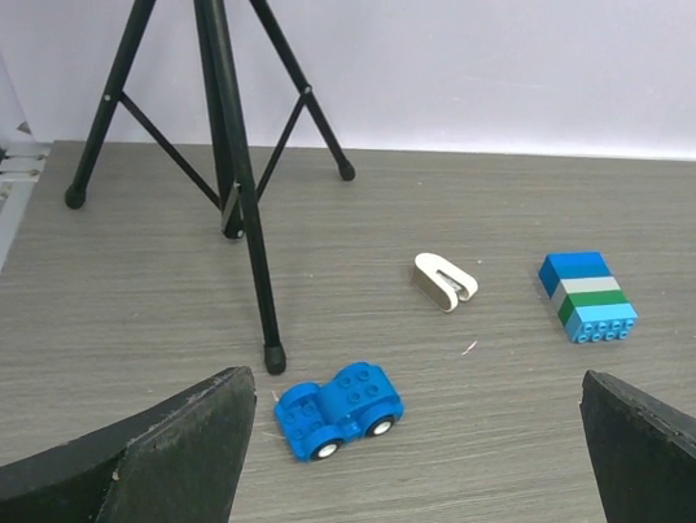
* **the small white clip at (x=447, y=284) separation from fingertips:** 407 millimeters
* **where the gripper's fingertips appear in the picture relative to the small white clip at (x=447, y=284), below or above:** below
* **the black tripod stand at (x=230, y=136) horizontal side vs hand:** left
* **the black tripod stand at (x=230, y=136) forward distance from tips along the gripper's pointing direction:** 290 millimeters
